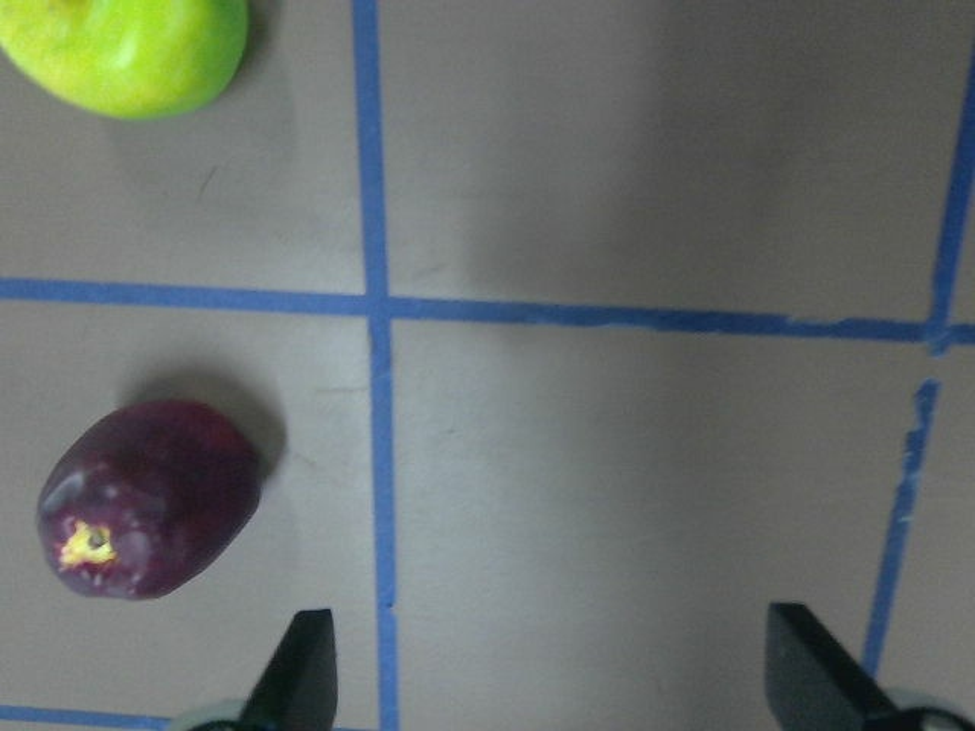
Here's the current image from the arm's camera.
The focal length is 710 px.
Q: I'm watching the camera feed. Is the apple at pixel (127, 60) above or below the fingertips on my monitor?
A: Above
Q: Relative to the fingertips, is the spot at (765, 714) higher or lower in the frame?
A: Lower
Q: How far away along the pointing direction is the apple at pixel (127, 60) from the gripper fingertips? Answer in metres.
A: About 0.087 metres
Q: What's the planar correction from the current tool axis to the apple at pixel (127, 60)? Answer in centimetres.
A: Left: 13.3 centimetres, up: 15.0 centimetres
